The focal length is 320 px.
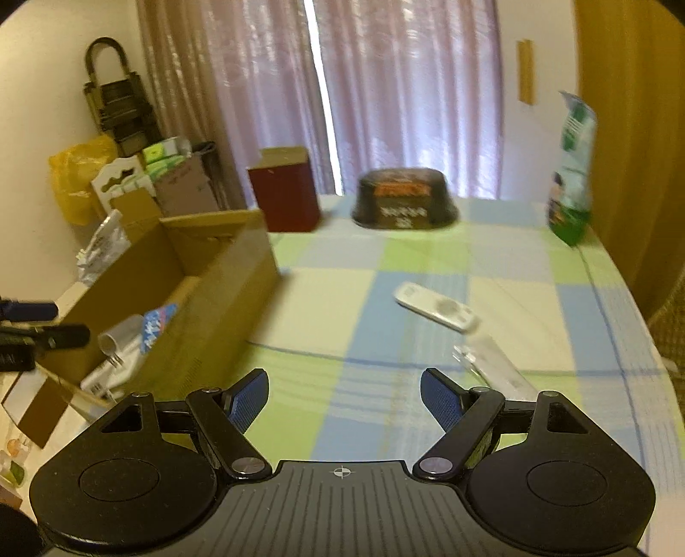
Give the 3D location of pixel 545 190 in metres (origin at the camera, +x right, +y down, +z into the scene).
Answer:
(0.577, -0.300, 0.737)

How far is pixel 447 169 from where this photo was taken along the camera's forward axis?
1.409 meters

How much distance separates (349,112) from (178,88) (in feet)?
3.459

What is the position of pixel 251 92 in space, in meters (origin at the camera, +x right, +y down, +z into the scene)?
(-0.455, -1.027, 1.337)

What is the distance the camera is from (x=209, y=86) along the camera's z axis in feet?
4.461

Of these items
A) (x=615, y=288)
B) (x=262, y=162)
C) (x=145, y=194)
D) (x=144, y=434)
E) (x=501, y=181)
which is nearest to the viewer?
(x=144, y=434)

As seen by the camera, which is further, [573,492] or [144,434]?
[144,434]

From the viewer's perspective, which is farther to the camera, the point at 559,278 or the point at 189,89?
the point at 189,89

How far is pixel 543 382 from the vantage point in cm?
30.5

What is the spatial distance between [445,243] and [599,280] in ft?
0.944

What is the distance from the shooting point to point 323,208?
698mm

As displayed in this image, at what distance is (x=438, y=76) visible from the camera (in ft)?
3.668

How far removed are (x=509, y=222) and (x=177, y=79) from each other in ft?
6.159

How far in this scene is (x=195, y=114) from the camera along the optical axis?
1.526m

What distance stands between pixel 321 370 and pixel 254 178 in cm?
38.7

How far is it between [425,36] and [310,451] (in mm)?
1507

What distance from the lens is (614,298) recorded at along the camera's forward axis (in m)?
0.368

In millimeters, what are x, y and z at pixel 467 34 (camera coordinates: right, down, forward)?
(532, -1102, 930)

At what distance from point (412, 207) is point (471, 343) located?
0.292 m

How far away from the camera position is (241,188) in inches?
69.08

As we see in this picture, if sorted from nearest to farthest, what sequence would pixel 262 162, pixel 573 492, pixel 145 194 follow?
pixel 573 492 < pixel 262 162 < pixel 145 194

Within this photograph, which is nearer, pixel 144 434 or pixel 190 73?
pixel 144 434

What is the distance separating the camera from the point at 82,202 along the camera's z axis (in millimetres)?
1060
